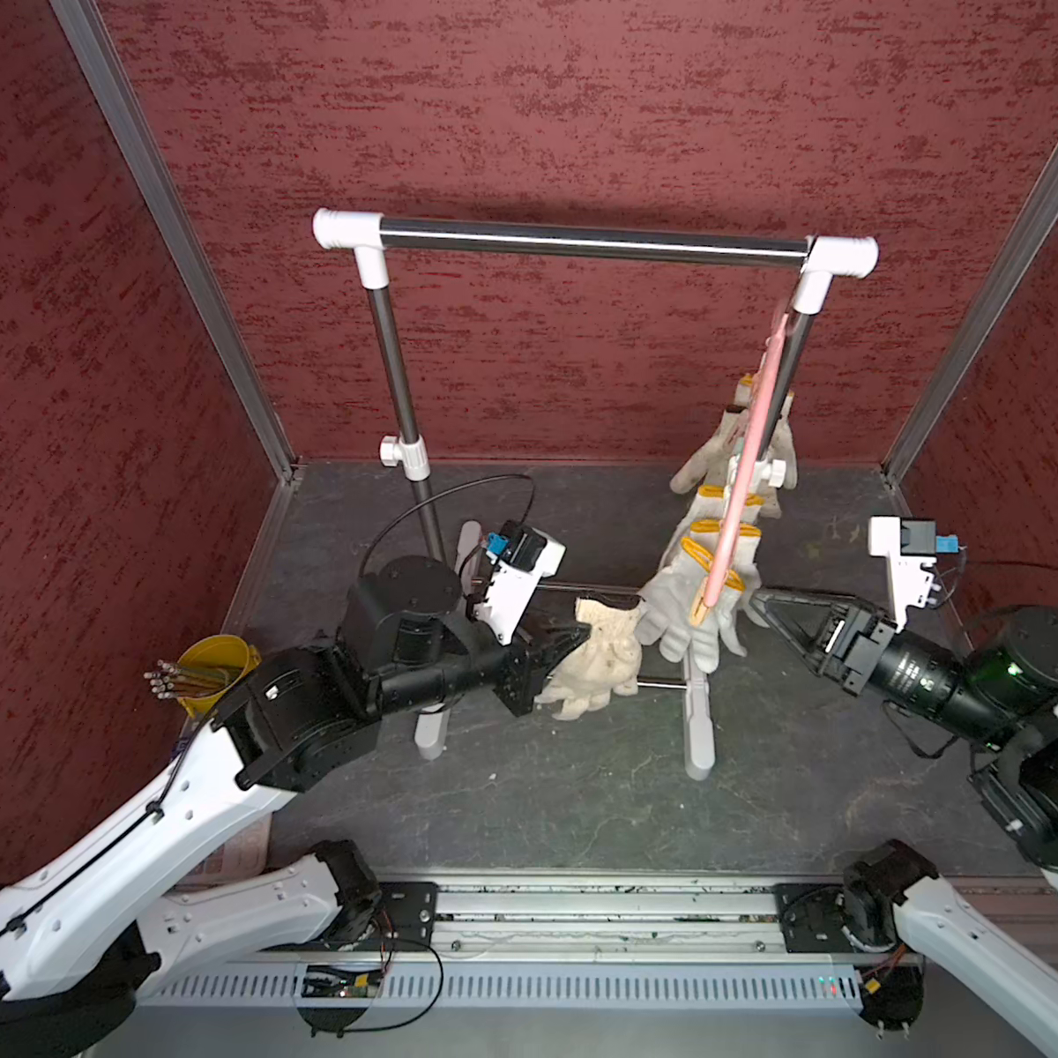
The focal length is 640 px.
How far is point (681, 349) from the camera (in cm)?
105.6
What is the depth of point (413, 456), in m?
0.69
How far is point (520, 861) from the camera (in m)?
0.79
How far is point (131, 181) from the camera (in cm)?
82.9
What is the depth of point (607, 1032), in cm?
69.4
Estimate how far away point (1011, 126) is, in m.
0.81
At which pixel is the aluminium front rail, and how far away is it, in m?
(573, 919), 0.766 m
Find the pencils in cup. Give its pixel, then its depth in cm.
(167, 681), 75.4 cm
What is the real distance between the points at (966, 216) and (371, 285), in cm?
84.7
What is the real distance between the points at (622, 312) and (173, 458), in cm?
70.3
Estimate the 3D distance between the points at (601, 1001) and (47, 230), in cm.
104.1
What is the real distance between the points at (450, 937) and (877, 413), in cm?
107.3
